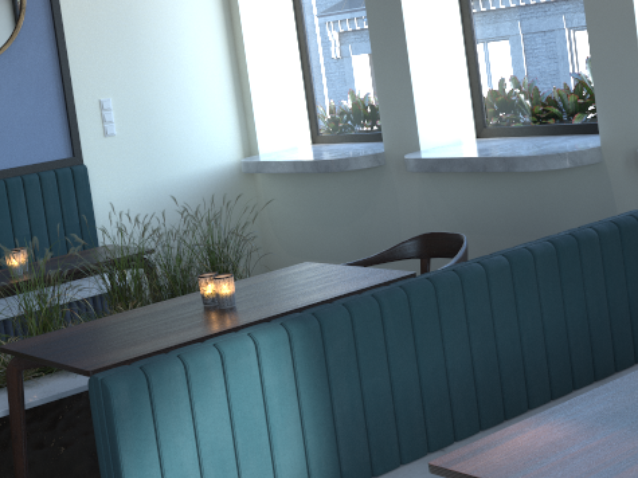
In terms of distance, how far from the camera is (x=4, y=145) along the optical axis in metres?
7.17

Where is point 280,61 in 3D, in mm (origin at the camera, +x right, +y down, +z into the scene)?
(-274, -1252, 8308)

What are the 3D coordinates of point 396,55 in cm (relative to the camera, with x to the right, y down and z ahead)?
(46, -108, 696)

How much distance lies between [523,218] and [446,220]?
1.93 feet

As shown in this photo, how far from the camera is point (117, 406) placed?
2.89m

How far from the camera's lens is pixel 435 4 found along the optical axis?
701 centimetres

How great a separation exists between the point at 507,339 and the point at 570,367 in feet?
1.05

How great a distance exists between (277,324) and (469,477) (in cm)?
87

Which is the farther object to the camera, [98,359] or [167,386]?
[98,359]

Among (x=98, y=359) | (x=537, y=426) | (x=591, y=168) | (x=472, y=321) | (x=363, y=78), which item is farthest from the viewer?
(x=363, y=78)

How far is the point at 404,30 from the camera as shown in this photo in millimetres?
6860

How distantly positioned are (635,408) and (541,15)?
169 inches

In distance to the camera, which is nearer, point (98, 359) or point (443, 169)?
point (98, 359)

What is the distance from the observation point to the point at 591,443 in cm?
260

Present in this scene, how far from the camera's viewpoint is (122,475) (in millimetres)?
2916

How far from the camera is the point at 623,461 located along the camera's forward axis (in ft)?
8.14

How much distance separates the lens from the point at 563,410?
284 centimetres

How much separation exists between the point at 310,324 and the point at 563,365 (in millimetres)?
1052

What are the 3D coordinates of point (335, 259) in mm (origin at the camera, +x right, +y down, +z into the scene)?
(104, 132, 7807)

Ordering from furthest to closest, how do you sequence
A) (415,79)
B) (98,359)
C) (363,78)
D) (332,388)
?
1. (363,78)
2. (415,79)
3. (98,359)
4. (332,388)

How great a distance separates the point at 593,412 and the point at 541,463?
12.8 inches

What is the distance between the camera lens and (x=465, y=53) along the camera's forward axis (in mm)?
7174

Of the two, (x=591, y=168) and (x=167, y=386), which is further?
(x=591, y=168)
